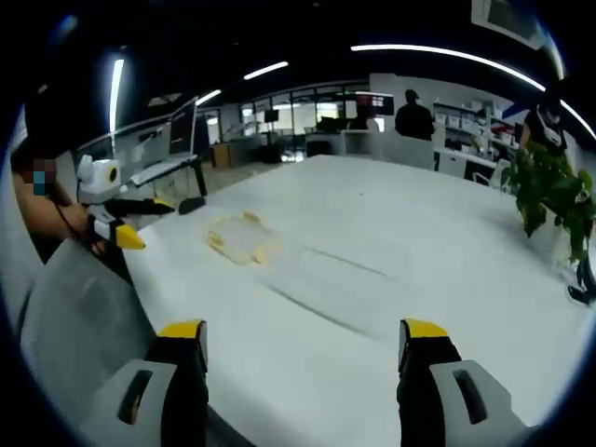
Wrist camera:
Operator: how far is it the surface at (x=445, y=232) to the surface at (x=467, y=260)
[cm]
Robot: 10.3
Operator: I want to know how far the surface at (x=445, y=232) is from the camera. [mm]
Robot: 358
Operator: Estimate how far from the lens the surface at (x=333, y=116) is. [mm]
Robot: 4454
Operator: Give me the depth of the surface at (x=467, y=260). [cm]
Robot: 27.0
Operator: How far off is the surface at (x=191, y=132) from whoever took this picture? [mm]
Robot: 601
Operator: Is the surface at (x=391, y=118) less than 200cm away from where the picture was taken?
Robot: Nope
